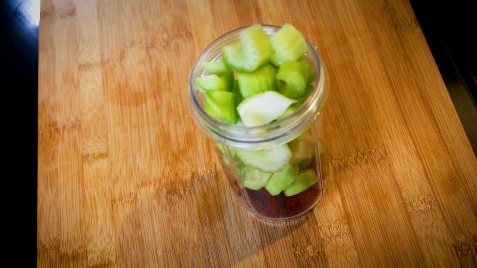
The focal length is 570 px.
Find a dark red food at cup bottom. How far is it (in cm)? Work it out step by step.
Position in the image: (278, 201)
Edge pixels: (237, 197), (318, 198)
Apparent size = √((318 - 237)² + (198 - 197)²) = 81 px
Physical size ≈ 6.5 cm
Distance from the camera = focal length · physical size / apparent size = 570 · 6.5 / 81 = 45.7 cm
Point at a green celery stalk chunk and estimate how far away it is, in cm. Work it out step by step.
Position in the image: (248, 50)
Edge pixels: (228, 66), (267, 35)
Apparent size = √((267 - 228)² + (66 - 35)²) = 50 px
Physical size ≈ 3.3 cm
Distance from the camera = focal length · physical size / apparent size = 570 · 3.3 / 50 = 37.6 cm
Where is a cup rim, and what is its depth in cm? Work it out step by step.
Position in the image: (257, 129)
Edge pixels: (190, 111), (324, 90)
Apparent size = √((324 - 190)² + (111 - 90)²) = 136 px
Physical size ≈ 9.0 cm
Distance from the camera = focal length · physical size / apparent size = 570 · 9.0 / 136 = 37.7 cm
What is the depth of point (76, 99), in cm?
54.2
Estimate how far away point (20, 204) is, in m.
0.583
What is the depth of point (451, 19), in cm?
59.3
